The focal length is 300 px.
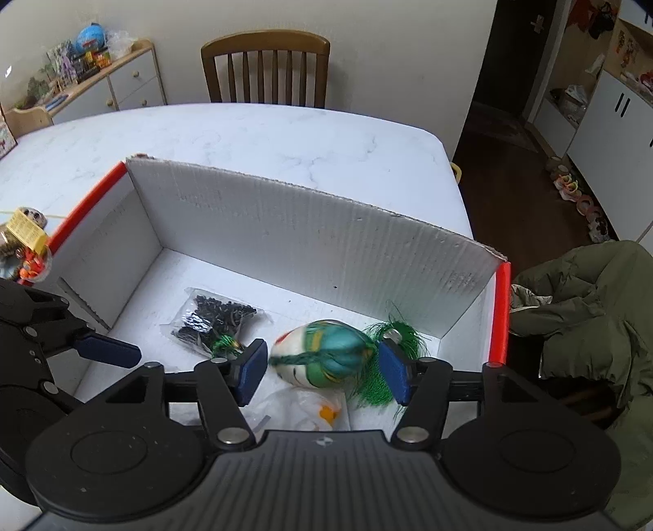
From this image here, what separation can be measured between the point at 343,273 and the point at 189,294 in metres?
0.130

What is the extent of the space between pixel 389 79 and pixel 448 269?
3.494 ft

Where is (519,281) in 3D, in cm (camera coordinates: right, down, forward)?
(44.9, 2.0, 59.8)

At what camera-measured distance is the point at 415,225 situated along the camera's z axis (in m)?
0.156

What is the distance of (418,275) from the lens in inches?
7.18

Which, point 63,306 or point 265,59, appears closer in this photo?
point 63,306

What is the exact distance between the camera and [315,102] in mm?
942

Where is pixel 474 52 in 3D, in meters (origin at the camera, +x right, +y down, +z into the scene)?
(0.532, -0.784, 0.774)

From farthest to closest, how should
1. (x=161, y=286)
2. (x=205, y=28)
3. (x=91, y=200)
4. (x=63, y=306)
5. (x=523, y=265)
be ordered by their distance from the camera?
(x=523, y=265) > (x=205, y=28) > (x=161, y=286) > (x=91, y=200) > (x=63, y=306)

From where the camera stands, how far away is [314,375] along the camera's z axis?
0.499 feet

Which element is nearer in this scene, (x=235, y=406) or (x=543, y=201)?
(x=235, y=406)

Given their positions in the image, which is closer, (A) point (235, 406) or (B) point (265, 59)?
(A) point (235, 406)

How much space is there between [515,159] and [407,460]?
7.693 ft

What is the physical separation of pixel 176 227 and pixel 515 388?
257mm

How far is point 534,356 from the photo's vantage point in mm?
508

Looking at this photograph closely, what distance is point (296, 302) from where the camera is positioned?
0.806 ft

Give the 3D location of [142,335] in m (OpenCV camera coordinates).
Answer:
(-0.154, 0.053, 0.222)

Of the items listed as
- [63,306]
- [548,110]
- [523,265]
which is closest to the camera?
[63,306]

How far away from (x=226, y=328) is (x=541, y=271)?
605 mm

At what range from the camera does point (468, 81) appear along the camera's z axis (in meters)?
0.876

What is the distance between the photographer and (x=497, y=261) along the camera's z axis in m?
0.147

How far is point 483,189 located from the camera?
4.985 feet

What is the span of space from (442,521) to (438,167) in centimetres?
39.9
